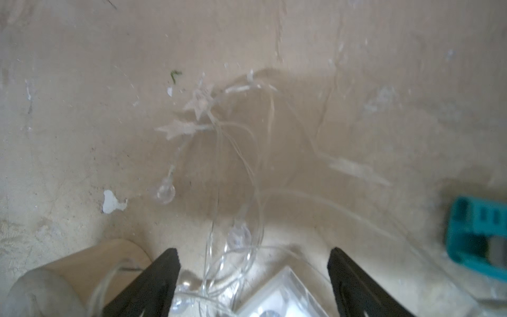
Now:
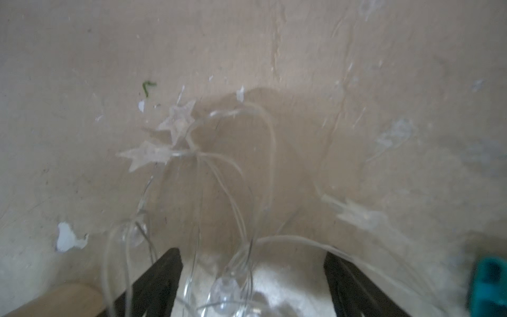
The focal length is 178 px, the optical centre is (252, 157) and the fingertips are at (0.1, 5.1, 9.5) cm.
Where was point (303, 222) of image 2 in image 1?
[304, 178]
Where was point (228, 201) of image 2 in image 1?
[241, 163]
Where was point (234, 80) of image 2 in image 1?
[245, 65]
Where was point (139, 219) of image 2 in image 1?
[170, 180]
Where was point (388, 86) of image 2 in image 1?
[373, 61]
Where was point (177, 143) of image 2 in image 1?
[200, 119]
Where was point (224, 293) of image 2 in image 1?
[237, 236]
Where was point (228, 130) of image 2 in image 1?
[240, 106]
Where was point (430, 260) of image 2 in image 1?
[412, 204]
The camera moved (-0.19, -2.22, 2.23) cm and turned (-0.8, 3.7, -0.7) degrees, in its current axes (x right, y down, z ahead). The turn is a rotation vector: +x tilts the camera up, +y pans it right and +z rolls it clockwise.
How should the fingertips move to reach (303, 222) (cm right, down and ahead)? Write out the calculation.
Match in image 1: (304, 178)
Lens distortion: small
Corrected for the turn = (304, 178) rotated by (0.8, -3.7, 0.7) degrees = (291, 176)
Shift in y = 176 - 222 = -46 px
Pixels from centre = 176 - 157 = 19 px
Depth = (focal length × move down - pixels from centre × move ahead) / shift = (178 × (-2.22) - 19 × 2.23) / (-46) = (-395.16 - 42.37) / (-46) = -437.53 / (-46) = 9.5 cm
Right of the camera ≈ 2.8 cm
Down from the camera ≈ 3.2 cm
Offset = (right, down, depth) - fingertips = (2.8, 3.2, 9.5) - (0.1, 5.1, 9.5) = (2.7, -1.9, 0.0) cm
Between the fingers? maybe
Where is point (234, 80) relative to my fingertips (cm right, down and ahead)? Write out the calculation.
Match in image 1: (245, 65)
Lens distortion: small, but non-square pixels can throw off triangulation
Estimated depth ≈ 11.1 cm
Right of the camera ≈ -1.1 cm
Down from the camera ≈ -4.5 cm
Offset = (right, down, depth) - fingertips = (-1.1, -4.5, 11.1) - (0.1, 5.1, 9.5) = (-1.2, -9.6, 1.6) cm
Between the fingers? no
